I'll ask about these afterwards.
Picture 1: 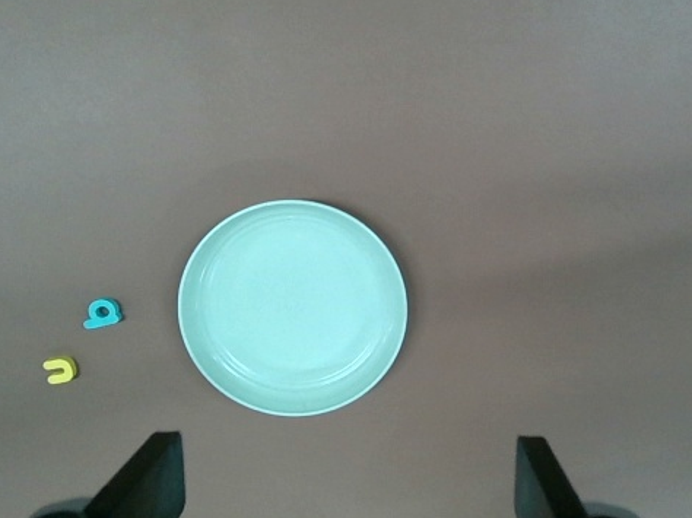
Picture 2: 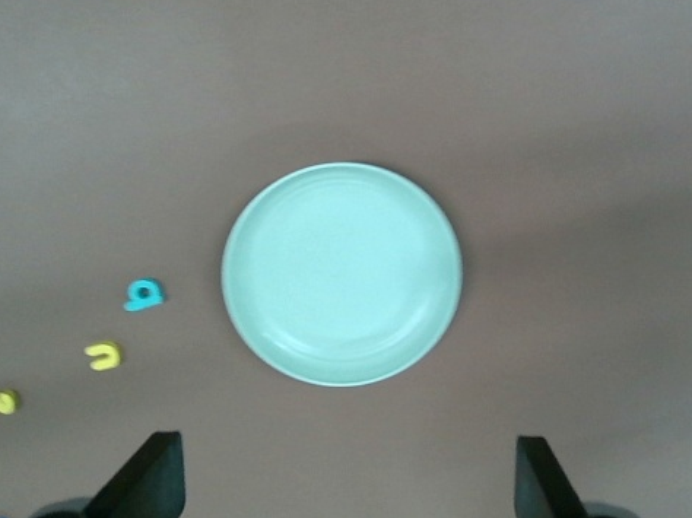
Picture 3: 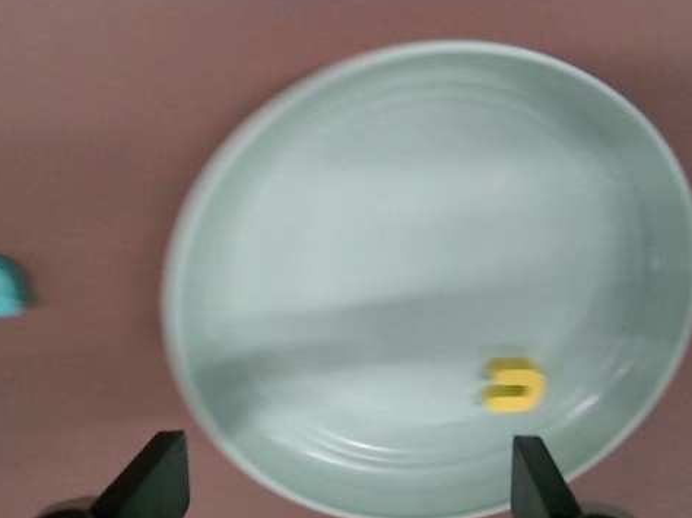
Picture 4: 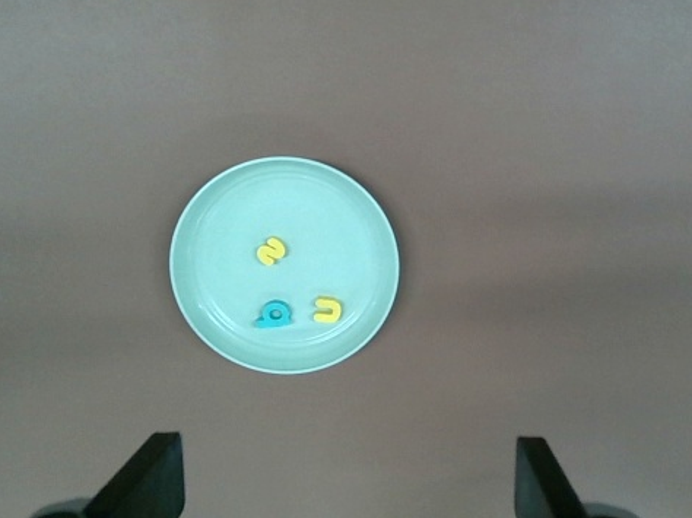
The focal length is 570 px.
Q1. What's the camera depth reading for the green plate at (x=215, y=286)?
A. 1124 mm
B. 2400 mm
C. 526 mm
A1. C

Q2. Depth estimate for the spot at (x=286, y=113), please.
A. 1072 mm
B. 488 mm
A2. B

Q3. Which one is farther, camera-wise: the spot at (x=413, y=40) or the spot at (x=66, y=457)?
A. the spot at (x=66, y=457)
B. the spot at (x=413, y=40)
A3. A

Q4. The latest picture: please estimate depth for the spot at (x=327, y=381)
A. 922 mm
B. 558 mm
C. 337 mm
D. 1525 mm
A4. B

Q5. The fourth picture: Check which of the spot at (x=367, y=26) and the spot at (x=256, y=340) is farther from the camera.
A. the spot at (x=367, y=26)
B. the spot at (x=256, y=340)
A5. B

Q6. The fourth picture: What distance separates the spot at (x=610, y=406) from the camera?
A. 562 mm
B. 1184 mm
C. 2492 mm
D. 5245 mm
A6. A

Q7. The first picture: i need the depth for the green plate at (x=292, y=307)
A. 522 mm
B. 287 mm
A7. A

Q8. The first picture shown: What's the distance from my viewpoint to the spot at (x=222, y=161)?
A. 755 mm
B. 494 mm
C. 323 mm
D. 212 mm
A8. B

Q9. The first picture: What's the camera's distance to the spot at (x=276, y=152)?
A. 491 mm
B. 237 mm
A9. A

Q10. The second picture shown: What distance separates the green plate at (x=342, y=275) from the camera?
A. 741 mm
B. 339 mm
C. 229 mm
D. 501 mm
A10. D

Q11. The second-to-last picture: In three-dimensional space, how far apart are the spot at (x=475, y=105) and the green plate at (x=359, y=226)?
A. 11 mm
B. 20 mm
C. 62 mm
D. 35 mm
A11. C

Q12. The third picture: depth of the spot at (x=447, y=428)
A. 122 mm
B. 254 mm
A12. B

